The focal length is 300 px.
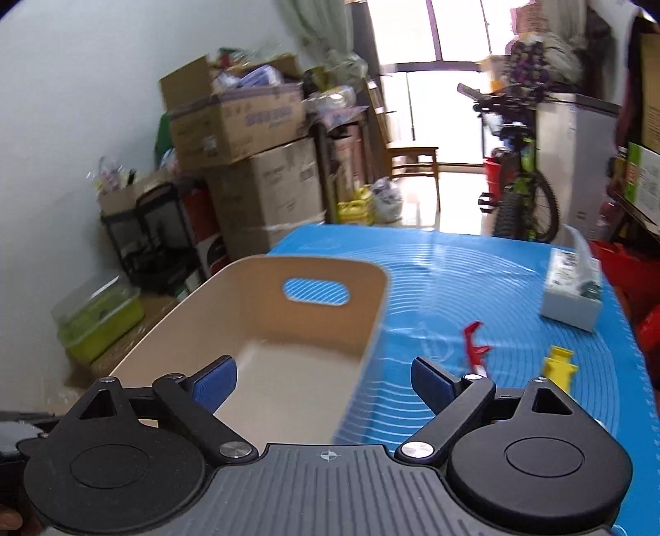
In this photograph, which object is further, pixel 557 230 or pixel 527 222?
pixel 557 230

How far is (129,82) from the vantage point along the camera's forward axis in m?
0.954

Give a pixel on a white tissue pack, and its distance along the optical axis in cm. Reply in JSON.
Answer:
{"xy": [571, 288], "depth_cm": 31.2}

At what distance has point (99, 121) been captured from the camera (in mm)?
888

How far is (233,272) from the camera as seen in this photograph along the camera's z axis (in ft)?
1.163

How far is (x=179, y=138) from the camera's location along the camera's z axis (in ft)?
2.796

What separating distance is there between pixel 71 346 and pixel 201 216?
26.50 inches

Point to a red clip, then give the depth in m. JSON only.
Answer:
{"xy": [474, 356], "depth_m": 0.288}

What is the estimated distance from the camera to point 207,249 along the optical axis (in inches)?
45.19

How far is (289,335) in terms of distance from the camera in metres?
0.390

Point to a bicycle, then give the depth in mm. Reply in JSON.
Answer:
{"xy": [519, 185], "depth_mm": 830}

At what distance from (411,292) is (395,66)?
2895 mm

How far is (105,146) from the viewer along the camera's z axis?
37.51 inches

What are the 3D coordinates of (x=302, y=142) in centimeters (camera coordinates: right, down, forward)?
(-10.3, -58.6, 112.1)

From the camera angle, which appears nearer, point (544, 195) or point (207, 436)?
point (207, 436)

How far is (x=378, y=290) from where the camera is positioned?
1.007 ft

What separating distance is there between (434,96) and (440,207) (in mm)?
1485

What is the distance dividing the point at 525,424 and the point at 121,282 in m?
1.072

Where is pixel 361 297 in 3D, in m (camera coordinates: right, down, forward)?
(0.035, 0.008, 0.326)

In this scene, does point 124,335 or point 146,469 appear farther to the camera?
point 124,335
